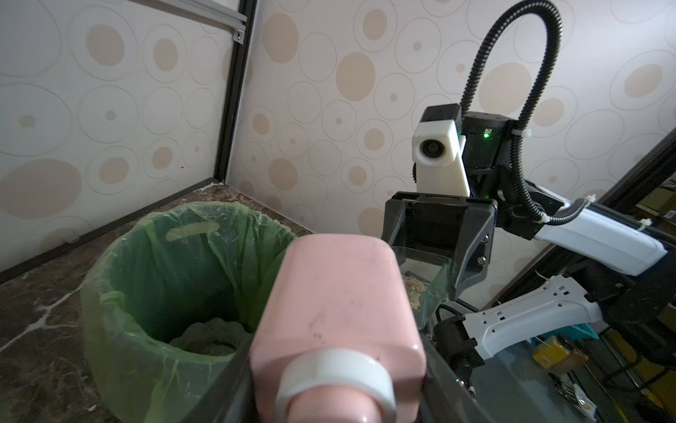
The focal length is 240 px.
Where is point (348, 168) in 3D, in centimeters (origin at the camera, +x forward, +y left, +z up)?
(72.6, -4.0, 12.1)

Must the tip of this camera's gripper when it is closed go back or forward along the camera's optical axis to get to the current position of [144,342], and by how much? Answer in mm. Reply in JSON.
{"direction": "forward", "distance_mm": 77}

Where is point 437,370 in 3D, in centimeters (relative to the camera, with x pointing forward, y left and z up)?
(7.2, -3.1, -4.5)

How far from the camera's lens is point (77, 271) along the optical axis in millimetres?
415

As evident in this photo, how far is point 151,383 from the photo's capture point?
0.171 meters

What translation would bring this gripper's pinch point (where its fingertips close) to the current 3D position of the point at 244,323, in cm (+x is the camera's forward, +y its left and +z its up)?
(30.1, 15.2, -12.6)

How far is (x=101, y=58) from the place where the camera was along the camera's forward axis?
0.396 metres

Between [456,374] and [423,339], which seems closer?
[423,339]

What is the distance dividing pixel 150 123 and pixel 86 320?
482 millimetres

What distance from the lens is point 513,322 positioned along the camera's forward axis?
1.386 feet

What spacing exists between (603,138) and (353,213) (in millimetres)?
628

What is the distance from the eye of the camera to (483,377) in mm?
587

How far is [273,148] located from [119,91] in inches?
15.08

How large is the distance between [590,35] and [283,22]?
0.679 m

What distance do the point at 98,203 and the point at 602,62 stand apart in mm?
1091

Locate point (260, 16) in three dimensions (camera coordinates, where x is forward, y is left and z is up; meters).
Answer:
(0.625, 0.200, 0.482)

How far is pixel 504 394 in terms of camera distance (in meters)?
0.572

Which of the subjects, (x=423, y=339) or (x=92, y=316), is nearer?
(x=423, y=339)

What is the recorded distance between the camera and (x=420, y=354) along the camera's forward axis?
72 millimetres

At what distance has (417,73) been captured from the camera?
58.1 cm

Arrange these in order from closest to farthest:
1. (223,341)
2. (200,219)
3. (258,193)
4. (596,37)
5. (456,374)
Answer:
(200,219)
(223,341)
(456,374)
(596,37)
(258,193)

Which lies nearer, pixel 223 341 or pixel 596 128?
pixel 223 341

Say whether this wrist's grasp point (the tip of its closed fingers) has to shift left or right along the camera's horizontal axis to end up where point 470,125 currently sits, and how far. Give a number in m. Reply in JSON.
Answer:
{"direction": "right", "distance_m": 0.152}

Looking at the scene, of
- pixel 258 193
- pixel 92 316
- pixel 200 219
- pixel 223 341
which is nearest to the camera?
pixel 92 316

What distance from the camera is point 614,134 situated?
0.531m

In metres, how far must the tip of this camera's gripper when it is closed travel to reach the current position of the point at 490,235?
0.183

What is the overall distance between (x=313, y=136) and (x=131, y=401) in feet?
2.109
